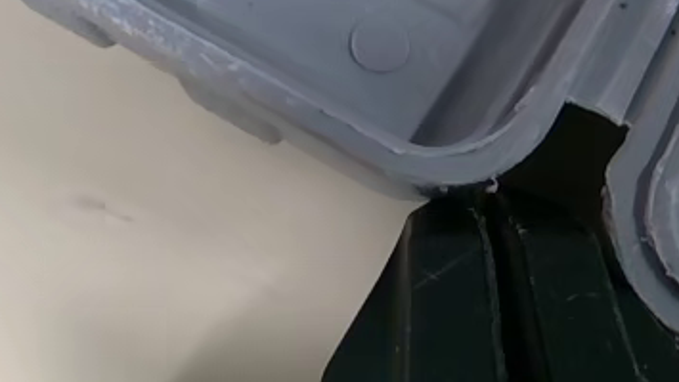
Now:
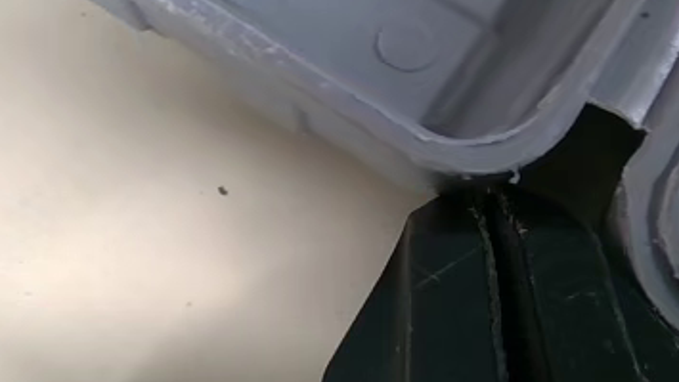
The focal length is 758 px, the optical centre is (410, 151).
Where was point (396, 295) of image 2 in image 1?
on the gripper
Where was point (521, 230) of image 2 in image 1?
on the gripper
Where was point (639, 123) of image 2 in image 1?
moved
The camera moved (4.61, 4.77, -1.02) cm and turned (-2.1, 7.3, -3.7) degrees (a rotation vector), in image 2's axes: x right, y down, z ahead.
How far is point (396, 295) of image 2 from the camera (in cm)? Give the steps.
In image 1: it moves with the camera, so can't triangulate
Depth by eye ~ 7.4 cm
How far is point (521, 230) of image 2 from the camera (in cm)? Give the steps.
In image 1: it moves with the camera, so can't triangulate
Depth by eye ~ 8.2 cm
